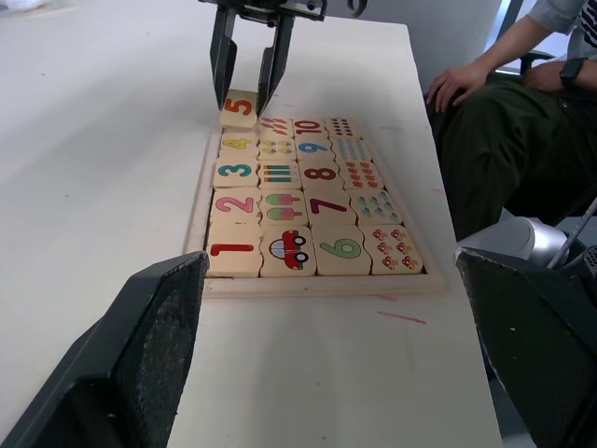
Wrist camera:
1. Report the depth value at the surface at (520, 268). A rough figure will do. Reply in plain English.
Seen from the camera, the surface at (520, 268) lies at a depth of 8cm.
2. distance from camera to the surface at (239, 236)? A rough figure will do. Reply in plain English.
The distance from the camera to the surface at (239, 236) is 19cm.
3. Give me the depth of the surface at (233, 157). A rough figure will do. Reply in plain English.
Seen from the camera, the surface at (233, 157) lies at a depth of 26cm.
4. Is the surface at (370, 124) at a shallower depth than the surface at (462, 365)? Return a boolean.
False
5. Give me the depth of the surface at (250, 119). A rough figure will do. Reply in plain English.
The distance from the camera to the surface at (250, 119) comes out to 30cm.
6. Please estimate how far the surface at (271, 129) lies from the surface at (250, 119). A rough figure will do. Reply in plain English.
The distance of the surface at (271, 129) from the surface at (250, 119) is about 2cm.
7. Can you estimate how far the surface at (462, 365) is from the surface at (239, 236)? A rough figure will do. Reply in plain English.
The estimated distance from the surface at (462, 365) to the surface at (239, 236) is 12cm.
